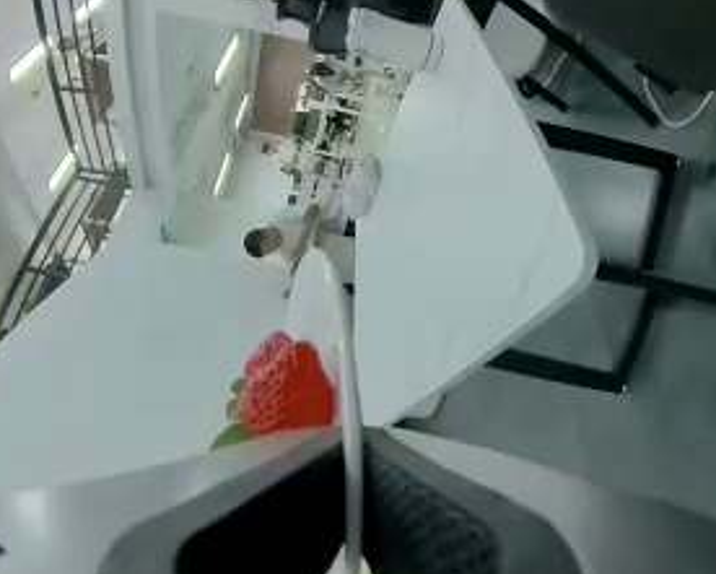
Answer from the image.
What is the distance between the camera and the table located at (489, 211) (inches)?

18.3 inches

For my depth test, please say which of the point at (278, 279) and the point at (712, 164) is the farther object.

the point at (278, 279)

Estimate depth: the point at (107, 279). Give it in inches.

91.7 inches

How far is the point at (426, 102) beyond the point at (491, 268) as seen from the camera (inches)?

12.0 inches

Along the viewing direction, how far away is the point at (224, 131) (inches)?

271.1 inches

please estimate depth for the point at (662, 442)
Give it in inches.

33.7 inches

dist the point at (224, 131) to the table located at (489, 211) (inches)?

296.6 inches

